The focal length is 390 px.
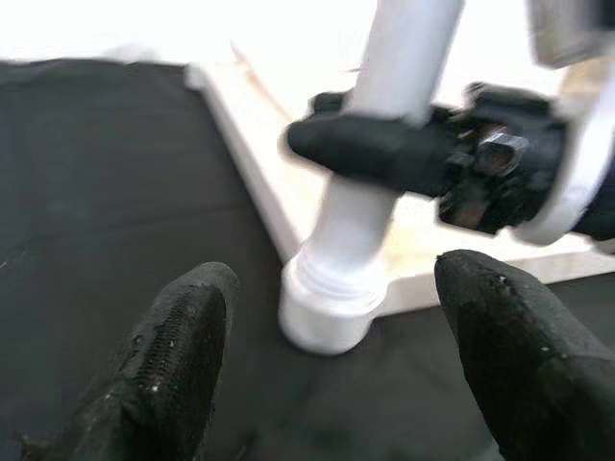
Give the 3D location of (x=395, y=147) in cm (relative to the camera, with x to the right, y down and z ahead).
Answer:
(3.2, -3.1, 14.6)

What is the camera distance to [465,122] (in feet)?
0.493

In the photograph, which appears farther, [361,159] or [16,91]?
[16,91]

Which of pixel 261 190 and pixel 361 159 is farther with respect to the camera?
pixel 261 190

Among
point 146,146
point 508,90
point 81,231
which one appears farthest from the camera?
point 146,146

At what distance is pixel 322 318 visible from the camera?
0.214m

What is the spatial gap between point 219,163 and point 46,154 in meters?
0.151

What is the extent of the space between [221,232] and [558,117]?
0.231 metres

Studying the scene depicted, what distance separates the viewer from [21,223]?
271 millimetres

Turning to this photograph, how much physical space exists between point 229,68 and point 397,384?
464 mm

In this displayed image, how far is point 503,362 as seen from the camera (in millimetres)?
69

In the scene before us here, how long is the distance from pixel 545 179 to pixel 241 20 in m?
0.632

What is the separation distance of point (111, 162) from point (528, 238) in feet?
1.123

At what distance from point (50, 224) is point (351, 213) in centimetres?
22.1

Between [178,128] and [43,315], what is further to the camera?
[178,128]

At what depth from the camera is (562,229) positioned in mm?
135

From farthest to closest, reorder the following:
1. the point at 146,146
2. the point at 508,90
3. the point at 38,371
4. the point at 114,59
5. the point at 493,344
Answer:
the point at 114,59 > the point at 146,146 > the point at 38,371 > the point at 508,90 > the point at 493,344

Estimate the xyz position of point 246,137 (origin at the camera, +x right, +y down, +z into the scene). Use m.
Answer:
(-0.060, -0.089, 0.372)

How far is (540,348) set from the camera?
0.061 m

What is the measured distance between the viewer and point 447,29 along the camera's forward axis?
0.149 m

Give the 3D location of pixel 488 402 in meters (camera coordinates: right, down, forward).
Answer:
(0.033, 0.032, 0.073)

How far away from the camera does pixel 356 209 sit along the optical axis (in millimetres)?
186

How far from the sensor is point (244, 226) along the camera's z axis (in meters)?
0.313
